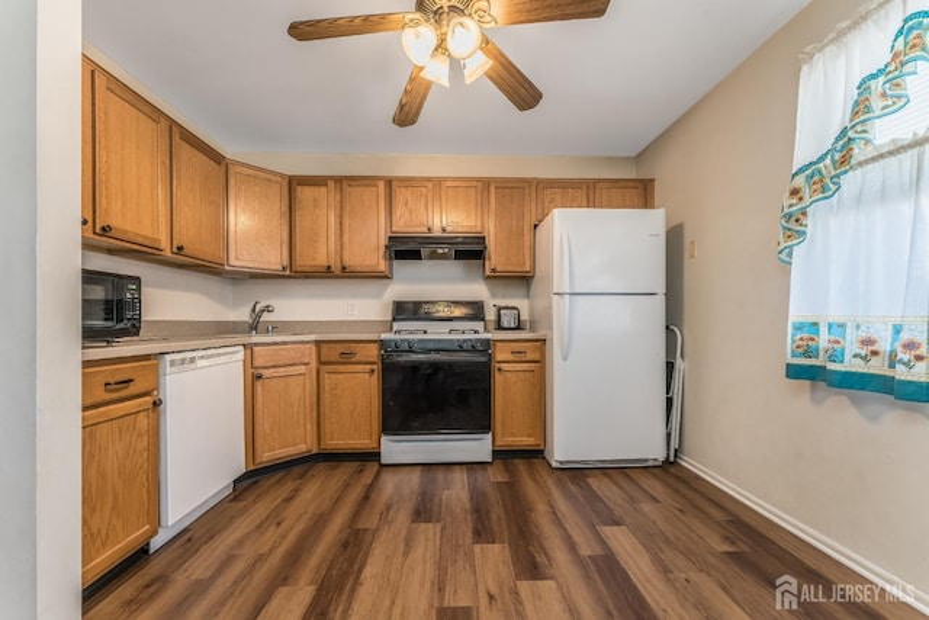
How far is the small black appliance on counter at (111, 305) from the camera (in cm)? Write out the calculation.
Endpoints: (108, 272), (108, 341)
Actual size ≈ 31.0 cm
Size in the image = 341 - 272 = 69 px
Focal length ≈ 390 px
Distance = focal length * actual size / size in the image = 390 * 31.0 / 69 = 175.2 cm
